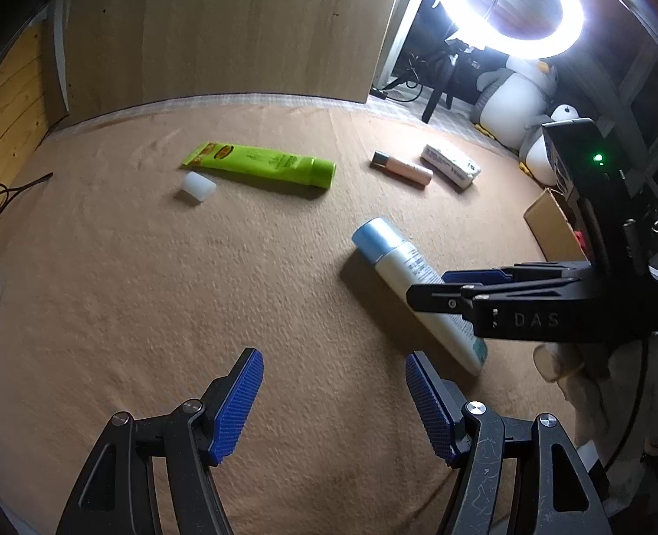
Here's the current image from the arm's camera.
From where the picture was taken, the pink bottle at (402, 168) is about 11 in away.
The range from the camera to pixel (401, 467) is 5 in.
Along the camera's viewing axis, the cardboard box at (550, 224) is 11 in out.
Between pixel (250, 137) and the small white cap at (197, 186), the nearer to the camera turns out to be the small white cap at (197, 186).
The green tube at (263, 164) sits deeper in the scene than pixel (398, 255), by 2 in.
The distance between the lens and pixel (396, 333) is 7 in.
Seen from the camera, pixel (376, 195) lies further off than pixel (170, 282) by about 4 in.
